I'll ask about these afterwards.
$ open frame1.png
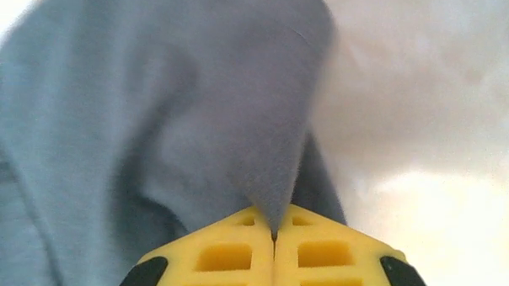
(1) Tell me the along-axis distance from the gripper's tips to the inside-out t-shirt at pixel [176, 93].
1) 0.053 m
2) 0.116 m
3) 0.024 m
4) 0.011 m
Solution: 1
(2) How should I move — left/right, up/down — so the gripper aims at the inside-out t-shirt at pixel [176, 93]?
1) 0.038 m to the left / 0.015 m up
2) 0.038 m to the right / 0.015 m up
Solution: 1
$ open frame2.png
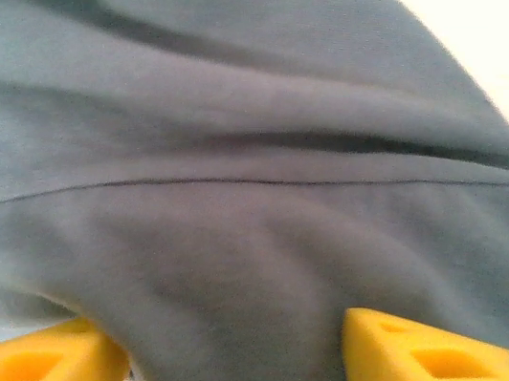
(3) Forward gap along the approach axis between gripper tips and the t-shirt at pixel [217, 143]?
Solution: 0.028 m.
